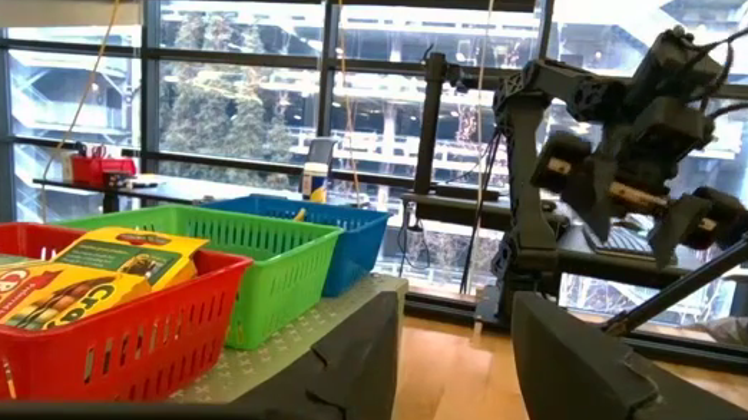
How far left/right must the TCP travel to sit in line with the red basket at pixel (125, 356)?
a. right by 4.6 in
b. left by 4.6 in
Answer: b
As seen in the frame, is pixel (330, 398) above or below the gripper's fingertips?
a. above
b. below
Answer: b
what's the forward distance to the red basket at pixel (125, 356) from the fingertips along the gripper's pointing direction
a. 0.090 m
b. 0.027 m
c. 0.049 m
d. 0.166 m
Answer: c
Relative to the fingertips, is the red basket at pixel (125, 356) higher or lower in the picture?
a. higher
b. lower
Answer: b
